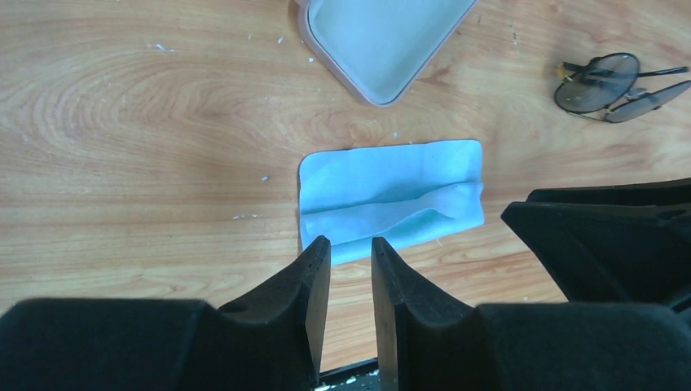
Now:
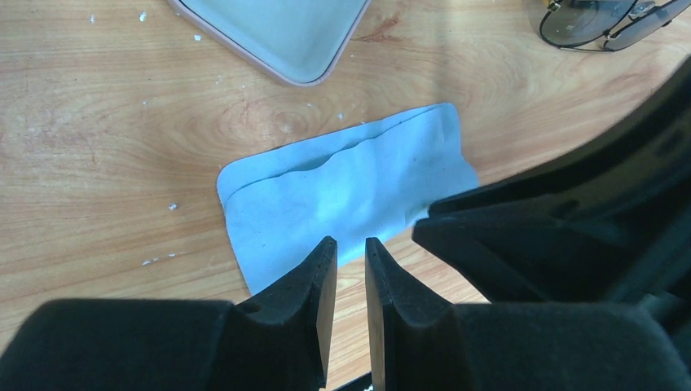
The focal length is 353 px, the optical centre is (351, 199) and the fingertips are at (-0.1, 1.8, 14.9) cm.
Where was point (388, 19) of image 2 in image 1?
[442, 69]
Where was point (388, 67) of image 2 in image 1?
[436, 104]
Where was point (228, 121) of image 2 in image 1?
[317, 122]
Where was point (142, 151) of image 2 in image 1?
[255, 132]
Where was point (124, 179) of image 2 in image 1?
[237, 150]
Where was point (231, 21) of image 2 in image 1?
[337, 52]
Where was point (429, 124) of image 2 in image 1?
[459, 154]
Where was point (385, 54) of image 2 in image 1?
[435, 93]
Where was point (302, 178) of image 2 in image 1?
[360, 176]
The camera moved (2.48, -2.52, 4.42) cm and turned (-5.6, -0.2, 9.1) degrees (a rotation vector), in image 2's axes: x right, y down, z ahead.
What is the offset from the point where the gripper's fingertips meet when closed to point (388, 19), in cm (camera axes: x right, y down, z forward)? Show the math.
In image 1: (442, 69)
Lens distortion: small
Corrected for the turn = (442, 69) rotated by (5.6, 0.2, -9.1) degrees = (422, 15)
Disparity in x = 422 - 388 = 34 px
Pixels from centre = 422 - 351 = 71 px
Depth = (focal length * move right - pixels from centre * move ahead) / disparity = (353 * 2.48 - 71 * 4.42) / 34 = (875.44 - 313.82) / 34 = 561.62 / 34 = 16.5 cm
Right of the camera = (x - centre x) * depth / focal length = (388 - 351) * 16.5 / 353 = 1.7 cm
Down from the camera = (y - centre y) * depth / focal length = (19 - 199) * 16.5 / 353 = -8.4 cm
Offset = (right, down, depth) - fingertips = (1.7, -8.4, 16.5) - (-0.1, 1.8, 14.9) = (1.8, -10.2, 1.6) cm
Is that point where the fingertips would close? no
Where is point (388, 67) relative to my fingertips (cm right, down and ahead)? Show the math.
In image 1: (436, 104)
Lens distortion: small
Corrected for the turn = (436, 104) rotated by (5.6, 0.2, -9.1) degrees = (421, 53)
Disparity in x = 421 - 388 = 33 px
Pixels from centre = 421 - 351 = 70 px
Depth = (focal length * move right - pixels from centre * move ahead) / disparity = (353 * 2.48 - 70 * 4.42) / 33 = (875.44 - 309.4) / 33 = 566.04 / 33 = 17.2 cm
Right of the camera = (x - centre x) * depth / focal length = (388 - 351) * 17.2 / 353 = 1.8 cm
Down from the camera = (y - centre y) * depth / focal length = (67 - 199) * 17.2 / 353 = -6.4 cm
Offset = (right, down, depth) - fingertips = (1.8, -6.4, 17.2) - (-0.1, 1.8, 14.9) = (1.9, -8.2, 2.3) cm
Is that point where the fingertips would close? no
